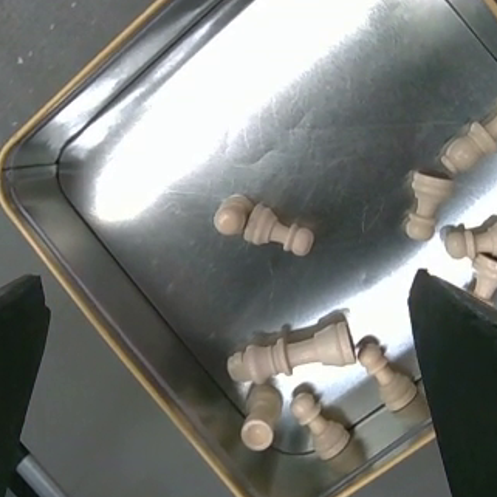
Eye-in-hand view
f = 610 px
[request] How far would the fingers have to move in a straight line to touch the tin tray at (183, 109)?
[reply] 13.6 centimetres
